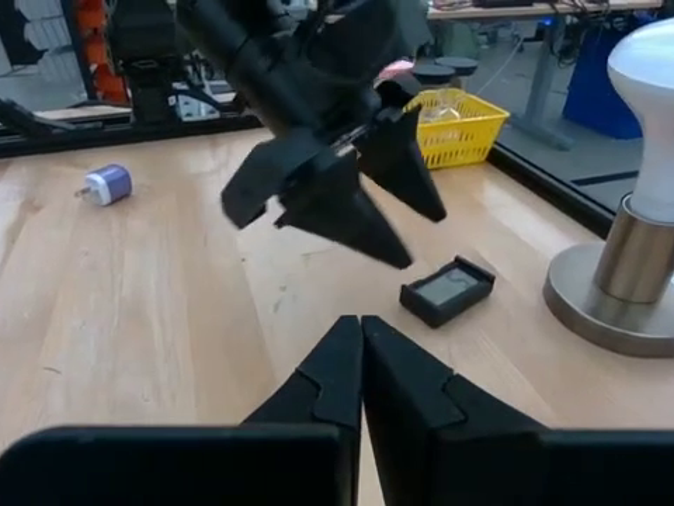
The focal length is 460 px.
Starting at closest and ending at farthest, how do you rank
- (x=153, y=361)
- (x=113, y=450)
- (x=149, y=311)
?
(x=113, y=450), (x=153, y=361), (x=149, y=311)

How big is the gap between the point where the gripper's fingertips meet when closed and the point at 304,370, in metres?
0.036

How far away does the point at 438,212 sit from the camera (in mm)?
315

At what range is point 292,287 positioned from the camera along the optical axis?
341 millimetres

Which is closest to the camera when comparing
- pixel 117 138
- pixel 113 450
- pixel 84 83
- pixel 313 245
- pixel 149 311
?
pixel 113 450

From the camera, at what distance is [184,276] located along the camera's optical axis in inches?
13.77

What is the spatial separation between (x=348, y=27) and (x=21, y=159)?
48.9 cm

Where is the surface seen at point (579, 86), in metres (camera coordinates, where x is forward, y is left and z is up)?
(2.925, -1.518, 1.046)

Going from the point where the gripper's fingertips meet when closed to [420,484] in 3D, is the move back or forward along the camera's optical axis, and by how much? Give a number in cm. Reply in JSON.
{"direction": "back", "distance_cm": 4.6}

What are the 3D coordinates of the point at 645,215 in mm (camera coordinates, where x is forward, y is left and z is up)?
(271, -178, 22)

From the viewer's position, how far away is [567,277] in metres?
0.324

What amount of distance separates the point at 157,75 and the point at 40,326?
377 mm

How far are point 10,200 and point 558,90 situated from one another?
3.516 metres

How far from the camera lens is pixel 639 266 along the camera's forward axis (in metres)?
0.283

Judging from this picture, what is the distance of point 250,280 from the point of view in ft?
1.136

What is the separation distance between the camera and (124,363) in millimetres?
276

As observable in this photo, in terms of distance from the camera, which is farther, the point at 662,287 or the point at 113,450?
the point at 662,287

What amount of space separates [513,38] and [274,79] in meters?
4.898

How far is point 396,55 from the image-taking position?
0.775ft

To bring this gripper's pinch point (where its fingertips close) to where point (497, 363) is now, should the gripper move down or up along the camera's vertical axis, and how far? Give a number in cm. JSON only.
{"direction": "down", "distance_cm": 4.9}

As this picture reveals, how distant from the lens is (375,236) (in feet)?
0.846

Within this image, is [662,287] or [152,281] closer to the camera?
[662,287]

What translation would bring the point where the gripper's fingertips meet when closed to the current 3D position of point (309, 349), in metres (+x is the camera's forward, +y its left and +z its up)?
(0.180, 0.023, -0.042)

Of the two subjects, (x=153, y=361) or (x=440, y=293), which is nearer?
(x=153, y=361)

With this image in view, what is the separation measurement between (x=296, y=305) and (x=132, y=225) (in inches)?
7.58

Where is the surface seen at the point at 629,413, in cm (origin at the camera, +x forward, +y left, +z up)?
(25.5, -16.0, -8.8)

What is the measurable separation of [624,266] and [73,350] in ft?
1.154
